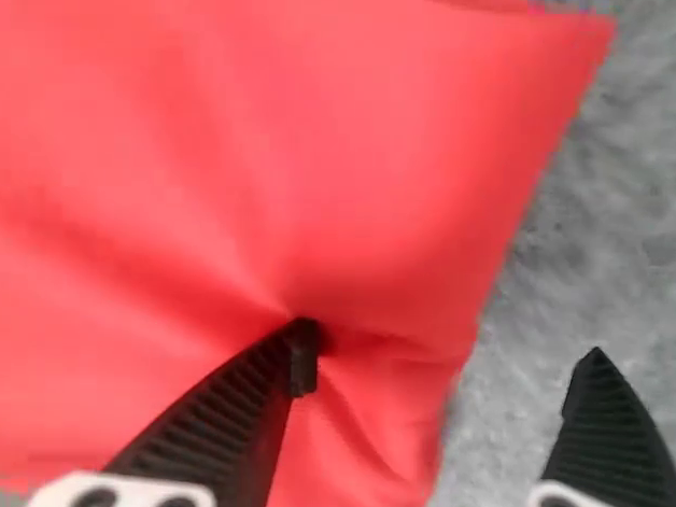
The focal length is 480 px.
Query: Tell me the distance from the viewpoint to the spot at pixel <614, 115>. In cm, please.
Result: About 11.0 cm.
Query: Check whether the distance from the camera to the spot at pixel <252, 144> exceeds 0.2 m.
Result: Nope.
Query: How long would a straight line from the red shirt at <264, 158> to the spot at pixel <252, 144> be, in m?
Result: About 0.004 m.
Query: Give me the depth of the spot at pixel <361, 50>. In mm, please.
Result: About 111 mm.
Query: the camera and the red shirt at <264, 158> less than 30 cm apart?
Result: Yep.
